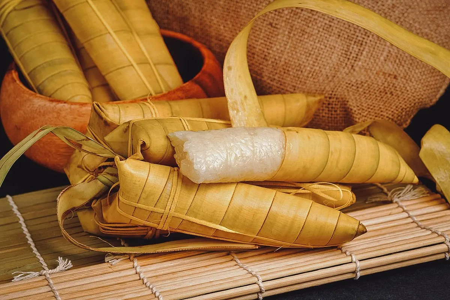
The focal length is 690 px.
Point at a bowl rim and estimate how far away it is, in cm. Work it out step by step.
Location: (165, 33)
Edges: (23, 90), (213, 56)
Apparent size = √((213 − 23)² + (90 − 56)²) = 193 px
Real size ≈ 14.5 cm
Distance from the camera = focal length × real size / apparent size = 690 × 14.5 / 193 = 51.8 cm
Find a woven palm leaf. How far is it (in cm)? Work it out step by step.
Location: (223, 209)
Edges: (117, 193), (362, 232)
Apparent size = √((362 − 117)² + (232 − 193)²) = 248 px
Real size ≈ 14.2 cm
Distance from the camera = focal length × real size / apparent size = 690 × 14.2 / 248 = 39.5 cm
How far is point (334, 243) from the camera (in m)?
0.40
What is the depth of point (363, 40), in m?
0.51
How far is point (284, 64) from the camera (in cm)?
51.9
